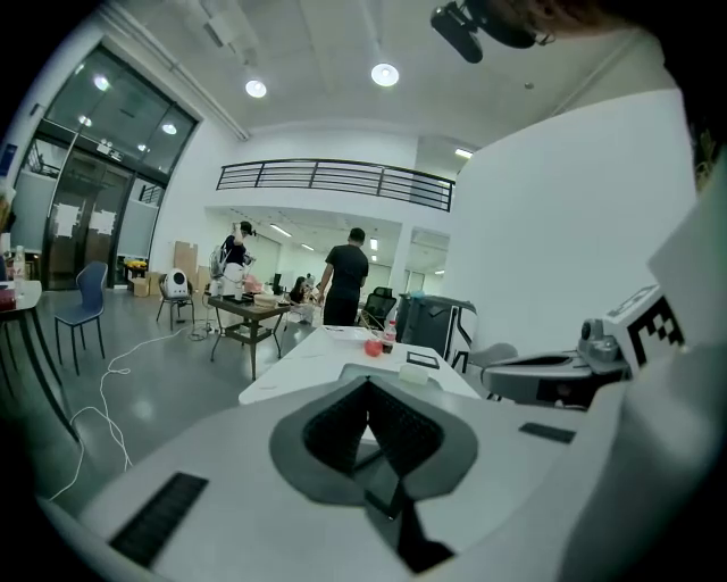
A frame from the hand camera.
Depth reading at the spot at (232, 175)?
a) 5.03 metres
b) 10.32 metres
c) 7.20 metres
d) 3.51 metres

d

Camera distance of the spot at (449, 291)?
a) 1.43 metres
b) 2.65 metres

b

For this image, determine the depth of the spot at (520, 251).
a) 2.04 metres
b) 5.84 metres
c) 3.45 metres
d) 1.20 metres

d

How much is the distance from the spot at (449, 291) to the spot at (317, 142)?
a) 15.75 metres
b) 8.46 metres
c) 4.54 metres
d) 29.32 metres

c

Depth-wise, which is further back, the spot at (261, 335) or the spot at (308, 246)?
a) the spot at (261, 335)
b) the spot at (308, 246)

b

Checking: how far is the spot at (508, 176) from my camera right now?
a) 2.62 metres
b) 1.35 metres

b

